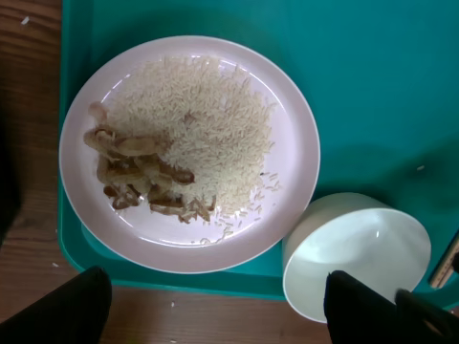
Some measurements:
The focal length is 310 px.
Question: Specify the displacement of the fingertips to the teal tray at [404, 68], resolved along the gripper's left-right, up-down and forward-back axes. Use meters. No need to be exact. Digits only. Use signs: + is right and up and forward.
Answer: (0.14, 0.04, 0.17)

